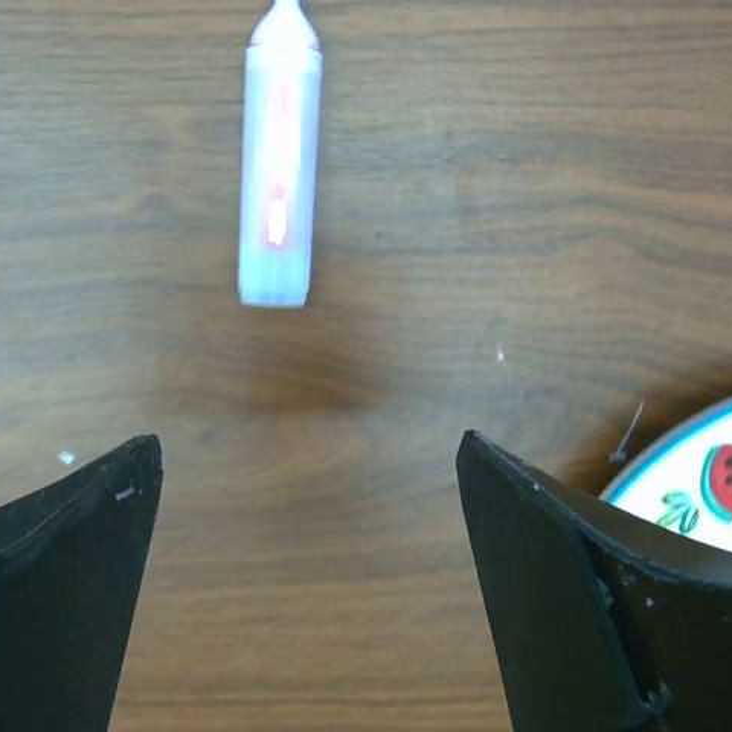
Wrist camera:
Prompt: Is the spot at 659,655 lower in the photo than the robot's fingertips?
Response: Yes.

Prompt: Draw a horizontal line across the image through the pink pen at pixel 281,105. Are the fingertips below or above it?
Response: In the image, the fingertips are below the pink pen at pixel 281,105.

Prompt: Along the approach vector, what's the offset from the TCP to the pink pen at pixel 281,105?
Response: 10 centimetres from the fingertips.

